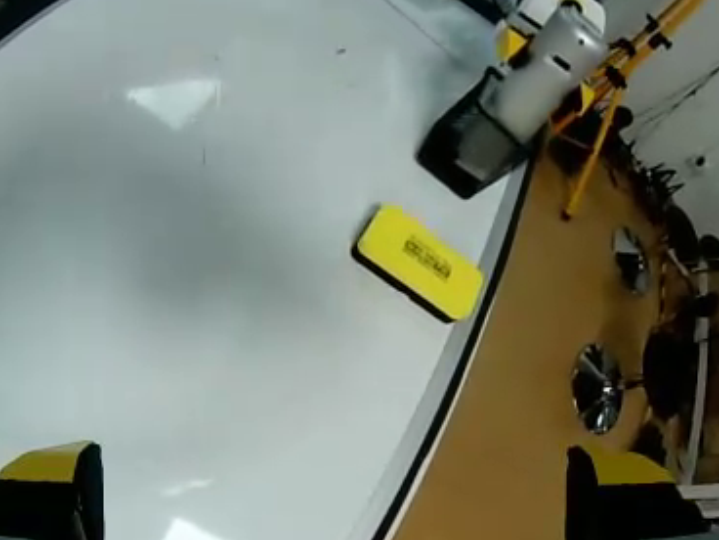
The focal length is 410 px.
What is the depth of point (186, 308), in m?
0.282
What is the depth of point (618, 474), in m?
0.080
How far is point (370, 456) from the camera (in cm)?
28.7
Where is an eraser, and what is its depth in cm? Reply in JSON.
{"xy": [421, 259], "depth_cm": 32.8}
